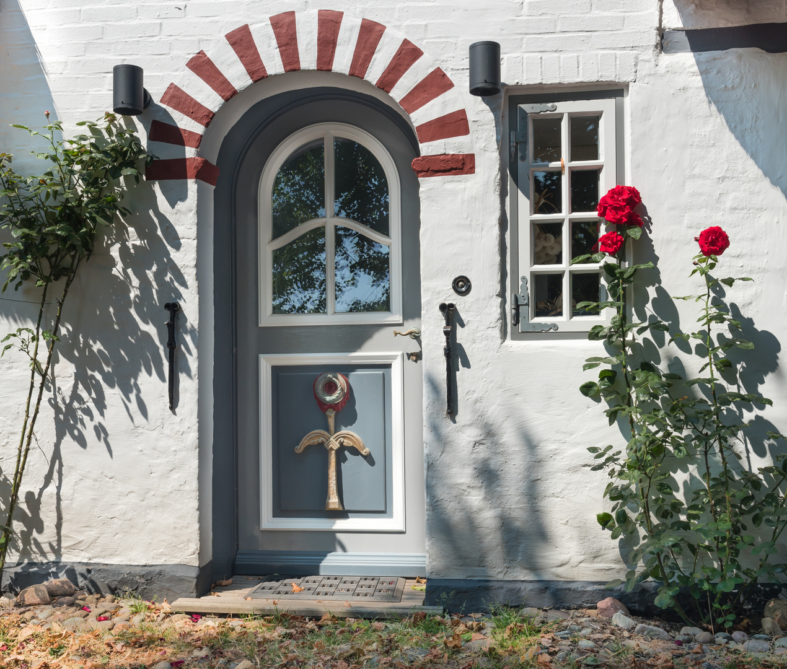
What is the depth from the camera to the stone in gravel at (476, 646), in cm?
278.1
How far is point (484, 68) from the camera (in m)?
3.08
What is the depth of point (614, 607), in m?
3.04
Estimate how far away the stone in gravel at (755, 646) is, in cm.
270.5
